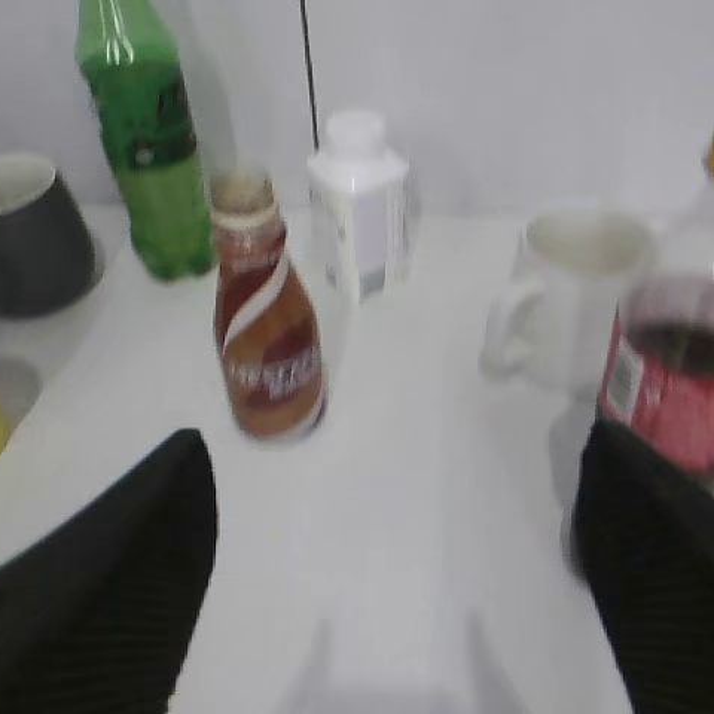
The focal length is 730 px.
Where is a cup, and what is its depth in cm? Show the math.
Pixel: (579, 259)
Edge pixels: (531, 379), (602, 211)
Span in the image = √((602 - 531)² + (379 - 211)²) = 182 px
Physical span ≈ 10.6 cm
Depth = focal length × physical span / span in the image = 730 × 10.6 / 182 = 42.5 cm
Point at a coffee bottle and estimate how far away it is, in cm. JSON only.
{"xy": [265, 319], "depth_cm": 33.0}
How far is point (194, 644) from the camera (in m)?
0.291
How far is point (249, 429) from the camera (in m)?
0.376
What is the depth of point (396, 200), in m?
0.469
